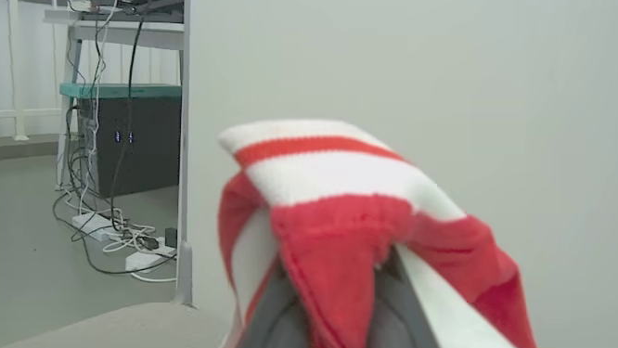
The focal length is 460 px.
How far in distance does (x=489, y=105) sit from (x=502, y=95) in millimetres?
21

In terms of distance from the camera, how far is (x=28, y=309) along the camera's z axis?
1.245 m

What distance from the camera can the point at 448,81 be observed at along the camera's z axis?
0.611 metres

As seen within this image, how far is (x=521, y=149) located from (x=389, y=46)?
0.734 feet

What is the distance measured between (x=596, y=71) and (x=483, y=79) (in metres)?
0.133

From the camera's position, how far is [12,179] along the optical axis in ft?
7.008

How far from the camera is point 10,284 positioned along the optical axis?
136.1 centimetres

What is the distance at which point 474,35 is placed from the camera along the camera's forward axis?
1.881ft

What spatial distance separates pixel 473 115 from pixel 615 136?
17.4 cm

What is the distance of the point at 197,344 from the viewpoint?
0.519m

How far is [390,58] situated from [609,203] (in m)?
0.332

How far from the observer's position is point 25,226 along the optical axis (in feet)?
5.625

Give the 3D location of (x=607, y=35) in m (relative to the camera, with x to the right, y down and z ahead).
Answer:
(0.344, -0.160, 0.497)

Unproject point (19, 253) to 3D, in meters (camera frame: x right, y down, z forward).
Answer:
(-0.931, 0.258, 1.520)

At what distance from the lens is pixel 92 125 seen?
6.458 ft

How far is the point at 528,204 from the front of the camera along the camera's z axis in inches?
22.71

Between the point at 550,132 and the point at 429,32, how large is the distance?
0.203 metres

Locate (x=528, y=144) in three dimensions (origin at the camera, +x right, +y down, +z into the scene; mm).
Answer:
(285, -39, 569)
